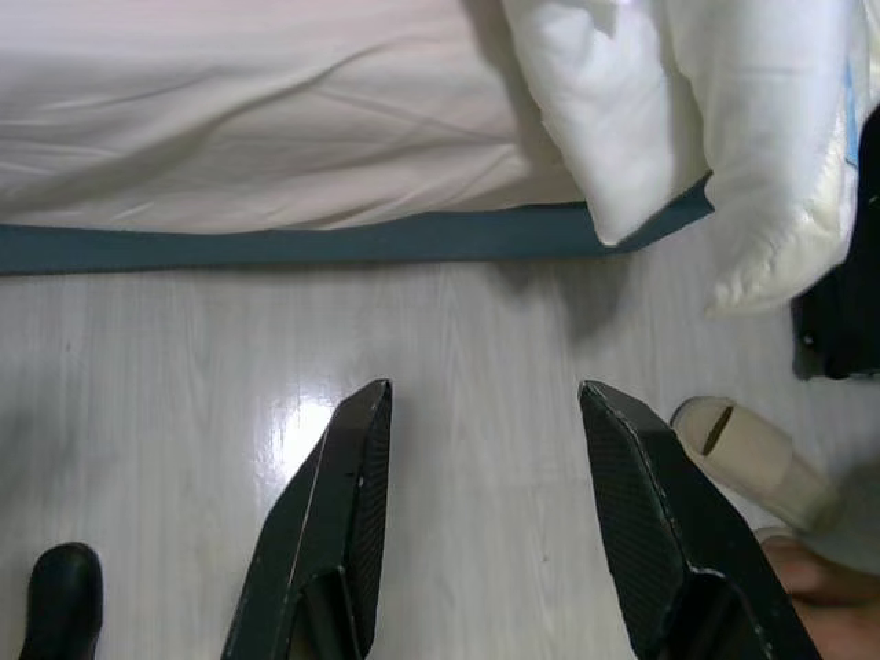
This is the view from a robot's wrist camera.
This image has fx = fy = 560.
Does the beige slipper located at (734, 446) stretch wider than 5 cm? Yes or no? Yes
